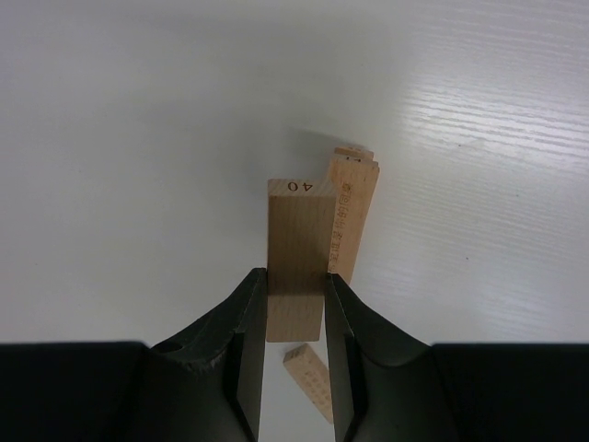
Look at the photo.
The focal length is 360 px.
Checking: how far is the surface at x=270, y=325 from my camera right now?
15.5 centimeters
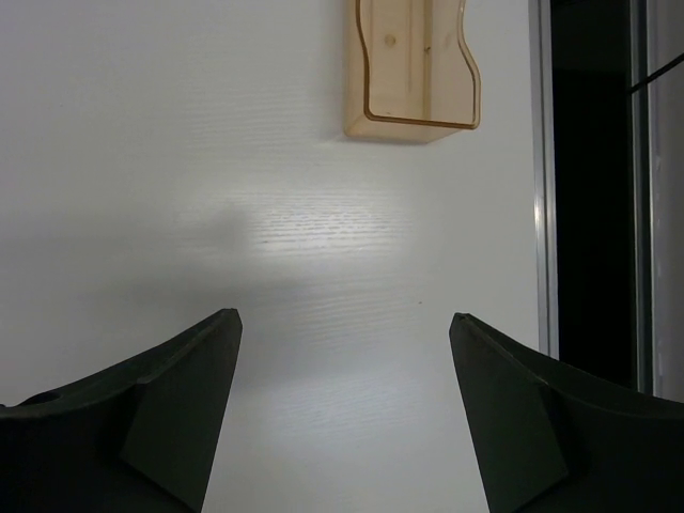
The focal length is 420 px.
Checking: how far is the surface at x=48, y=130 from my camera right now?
26.5 centimeters
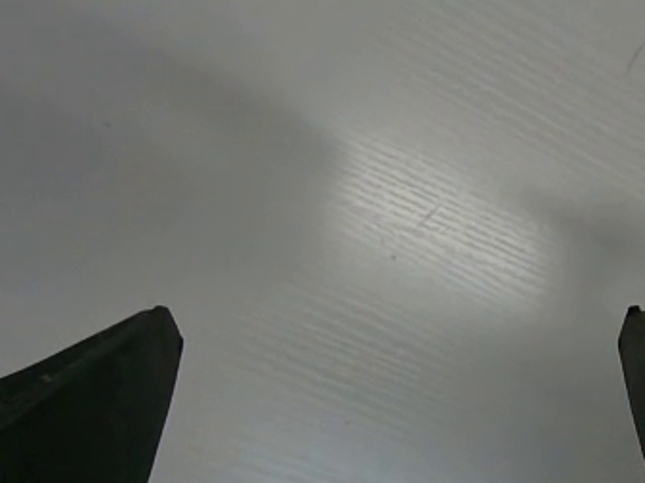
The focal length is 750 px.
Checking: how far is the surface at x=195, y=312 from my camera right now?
29.6 centimeters
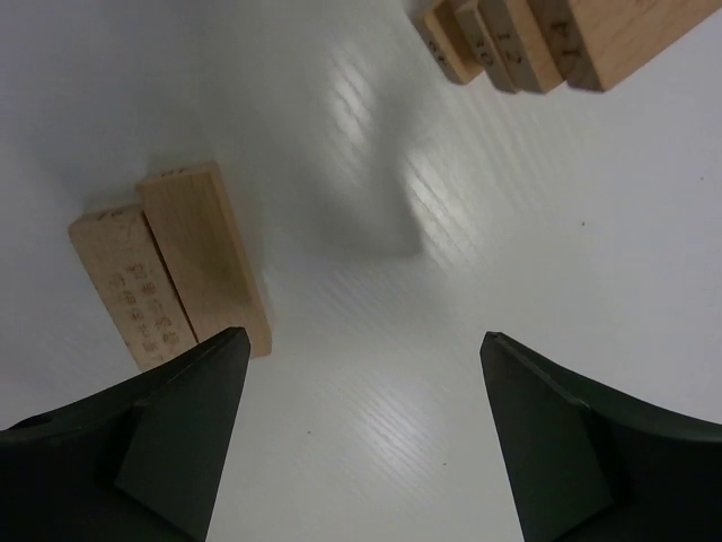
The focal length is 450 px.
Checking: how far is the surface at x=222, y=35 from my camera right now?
13.3 centimeters
